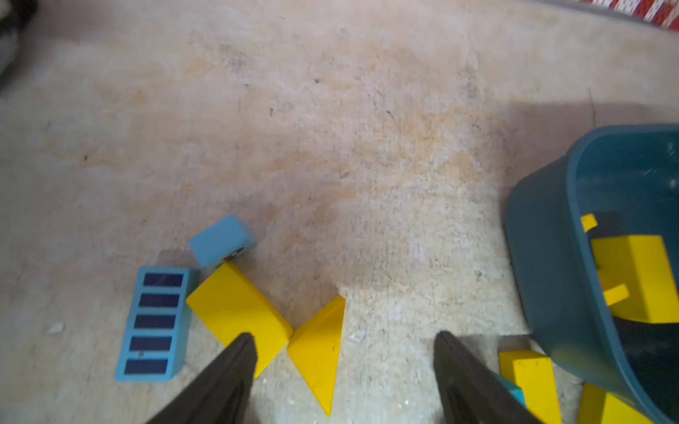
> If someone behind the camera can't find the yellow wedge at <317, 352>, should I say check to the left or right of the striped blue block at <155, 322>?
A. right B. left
A
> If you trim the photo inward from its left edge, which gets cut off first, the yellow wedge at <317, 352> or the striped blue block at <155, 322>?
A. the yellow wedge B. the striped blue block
B
